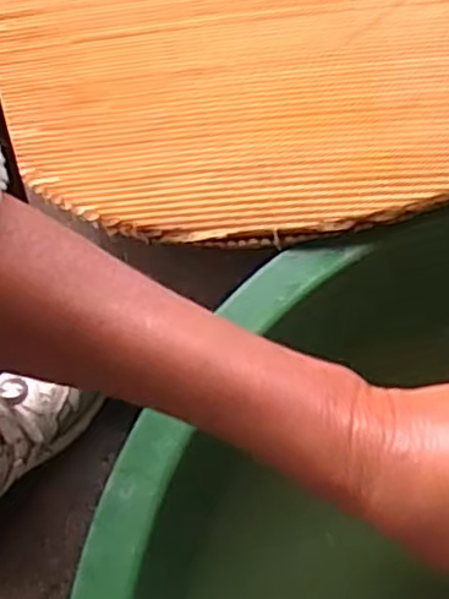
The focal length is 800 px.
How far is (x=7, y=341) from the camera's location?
1.008 ft

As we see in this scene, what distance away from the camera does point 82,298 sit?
29.3cm

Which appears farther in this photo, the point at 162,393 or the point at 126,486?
the point at 126,486

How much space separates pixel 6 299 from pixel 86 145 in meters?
0.432

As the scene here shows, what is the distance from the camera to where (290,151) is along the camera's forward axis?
656 mm

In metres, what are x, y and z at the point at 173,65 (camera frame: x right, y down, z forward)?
(-0.049, -0.224, 0.751)

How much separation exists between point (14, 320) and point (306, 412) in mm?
112

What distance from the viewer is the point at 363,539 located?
2.234 feet

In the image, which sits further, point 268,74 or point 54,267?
point 268,74

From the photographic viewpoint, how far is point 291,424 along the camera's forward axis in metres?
0.286

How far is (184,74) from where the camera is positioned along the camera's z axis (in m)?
0.740

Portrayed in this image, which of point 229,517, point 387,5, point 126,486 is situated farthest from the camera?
point 387,5

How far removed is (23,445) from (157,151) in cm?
26.7

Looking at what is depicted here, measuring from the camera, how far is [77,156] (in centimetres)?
69.5

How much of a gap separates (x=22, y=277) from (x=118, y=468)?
0.276 metres

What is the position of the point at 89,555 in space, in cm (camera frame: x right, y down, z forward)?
(-8.4, 15.8, 51.7)

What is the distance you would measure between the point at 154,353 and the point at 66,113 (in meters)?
0.492

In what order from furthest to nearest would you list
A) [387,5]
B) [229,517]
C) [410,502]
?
[387,5] → [229,517] → [410,502]

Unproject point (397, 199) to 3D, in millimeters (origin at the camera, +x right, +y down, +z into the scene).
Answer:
(129, -76, 601)

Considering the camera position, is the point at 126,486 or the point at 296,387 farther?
the point at 126,486

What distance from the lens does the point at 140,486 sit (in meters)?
0.533

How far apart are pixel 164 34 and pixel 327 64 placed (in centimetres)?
18.1

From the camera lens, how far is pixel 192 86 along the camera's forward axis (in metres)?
0.726
